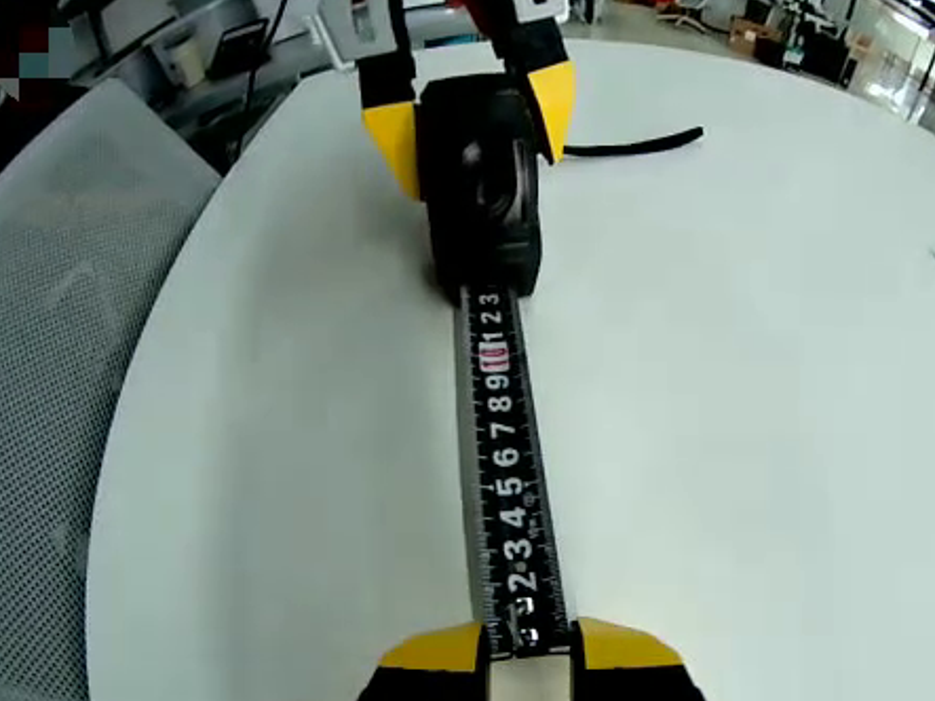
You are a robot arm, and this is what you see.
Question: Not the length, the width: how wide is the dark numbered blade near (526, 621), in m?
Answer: 0.021 metres

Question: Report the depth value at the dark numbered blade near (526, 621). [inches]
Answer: 4.4 inches

